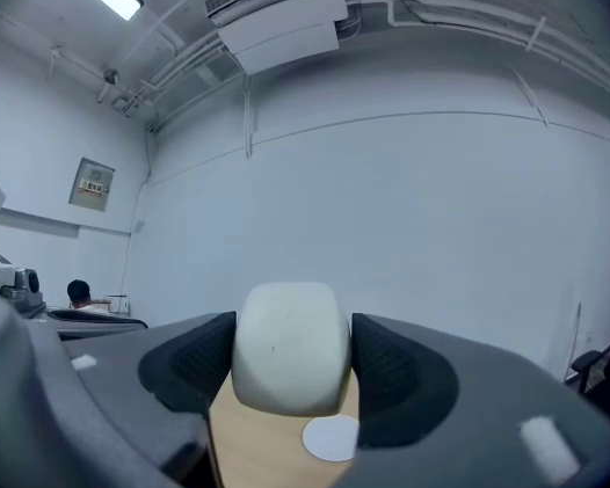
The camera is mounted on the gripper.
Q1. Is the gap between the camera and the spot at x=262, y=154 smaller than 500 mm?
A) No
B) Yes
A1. A

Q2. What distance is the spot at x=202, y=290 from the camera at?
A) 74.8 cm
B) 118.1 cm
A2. B

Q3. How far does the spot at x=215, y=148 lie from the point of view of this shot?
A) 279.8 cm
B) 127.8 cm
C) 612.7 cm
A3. B

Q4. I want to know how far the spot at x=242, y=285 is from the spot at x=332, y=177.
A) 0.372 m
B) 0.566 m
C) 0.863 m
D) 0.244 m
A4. C

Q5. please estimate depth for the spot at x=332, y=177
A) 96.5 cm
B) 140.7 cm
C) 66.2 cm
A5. A

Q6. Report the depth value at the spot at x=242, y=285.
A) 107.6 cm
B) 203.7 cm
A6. A

